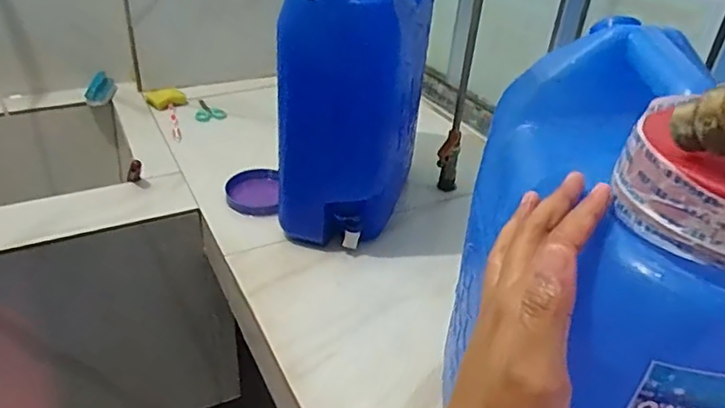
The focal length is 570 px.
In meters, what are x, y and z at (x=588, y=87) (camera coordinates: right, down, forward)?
(0.166, -0.086, 0.441)

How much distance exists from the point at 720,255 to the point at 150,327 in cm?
97.9

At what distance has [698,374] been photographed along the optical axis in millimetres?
261

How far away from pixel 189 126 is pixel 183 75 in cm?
24.6

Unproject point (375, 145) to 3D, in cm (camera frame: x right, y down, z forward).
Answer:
(1.6, -7.9, 77.0)

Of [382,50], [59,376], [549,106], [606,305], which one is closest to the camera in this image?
[606,305]

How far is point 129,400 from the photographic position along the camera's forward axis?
42.56 inches

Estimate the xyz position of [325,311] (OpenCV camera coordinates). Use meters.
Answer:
(-0.048, 0.136, 0.716)

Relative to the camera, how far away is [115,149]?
1382 millimetres

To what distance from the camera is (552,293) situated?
0.775 feet

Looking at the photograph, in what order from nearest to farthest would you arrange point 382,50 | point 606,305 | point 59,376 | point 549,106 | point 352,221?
1. point 606,305
2. point 549,106
3. point 382,50
4. point 352,221
5. point 59,376

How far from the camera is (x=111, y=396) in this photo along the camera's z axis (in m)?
1.060

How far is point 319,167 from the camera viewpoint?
780 mm

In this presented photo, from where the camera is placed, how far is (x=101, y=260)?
0.892m

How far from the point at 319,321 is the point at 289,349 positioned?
51mm

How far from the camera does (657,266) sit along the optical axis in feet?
0.858

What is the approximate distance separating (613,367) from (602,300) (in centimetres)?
3.1

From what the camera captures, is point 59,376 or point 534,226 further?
point 59,376

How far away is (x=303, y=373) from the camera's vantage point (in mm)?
686

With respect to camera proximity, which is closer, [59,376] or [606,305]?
[606,305]

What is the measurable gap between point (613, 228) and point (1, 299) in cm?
95.4

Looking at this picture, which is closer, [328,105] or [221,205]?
[328,105]

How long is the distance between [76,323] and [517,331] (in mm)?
907
